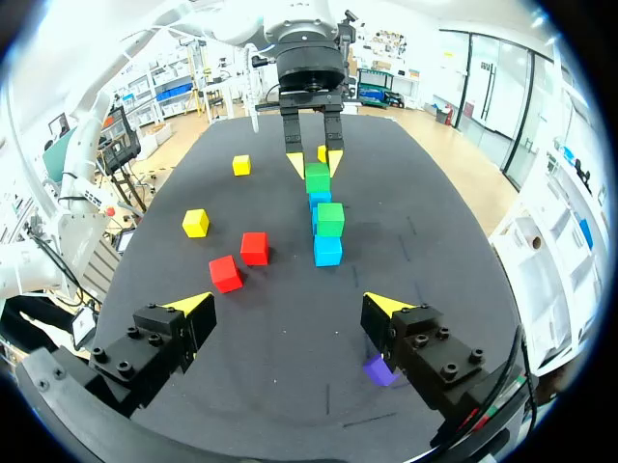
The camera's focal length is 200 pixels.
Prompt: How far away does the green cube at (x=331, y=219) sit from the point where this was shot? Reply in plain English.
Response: Looking through the camera, the green cube at (x=331, y=219) is about 22.8 centimetres away.

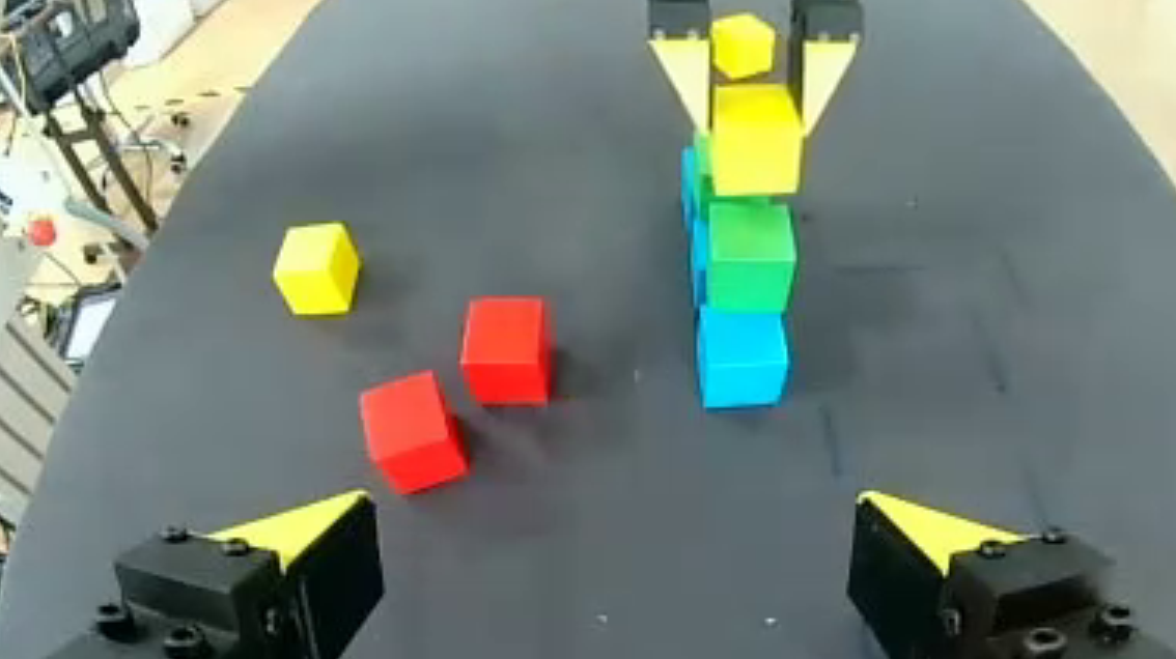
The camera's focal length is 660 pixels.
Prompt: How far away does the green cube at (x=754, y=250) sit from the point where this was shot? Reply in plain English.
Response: Looking through the camera, the green cube at (x=754, y=250) is about 23.0 centimetres away.

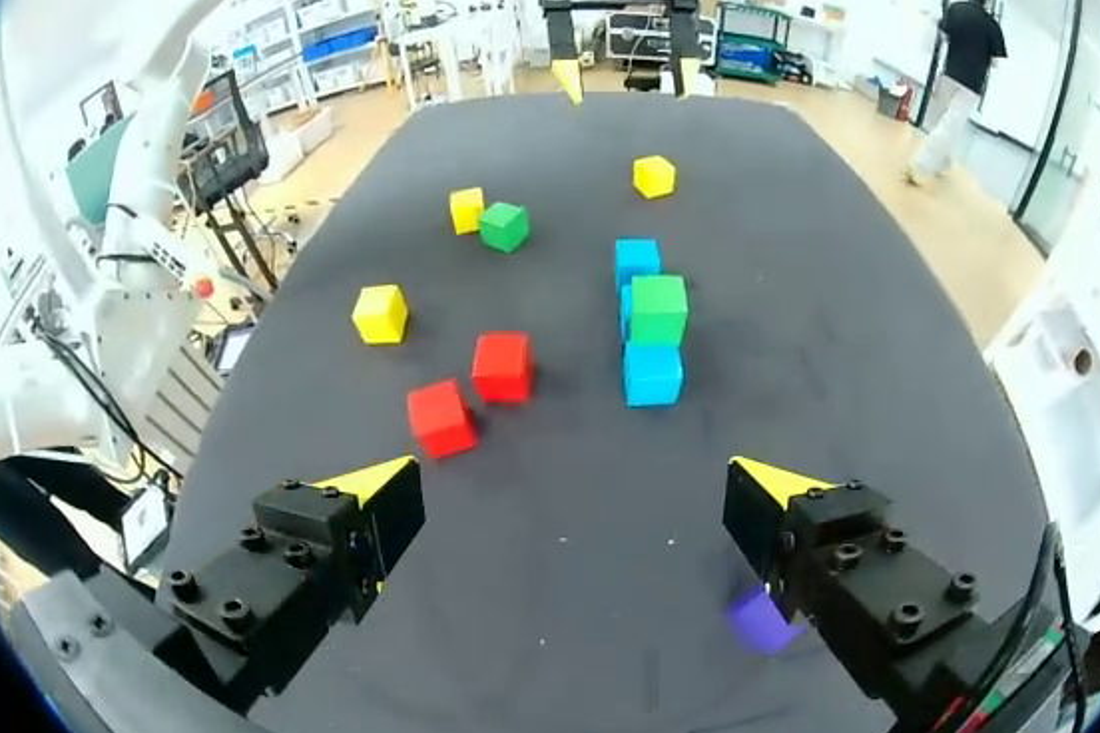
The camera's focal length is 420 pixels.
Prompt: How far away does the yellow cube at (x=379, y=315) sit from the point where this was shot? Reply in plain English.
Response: Looking through the camera, the yellow cube at (x=379, y=315) is about 26.9 centimetres away.

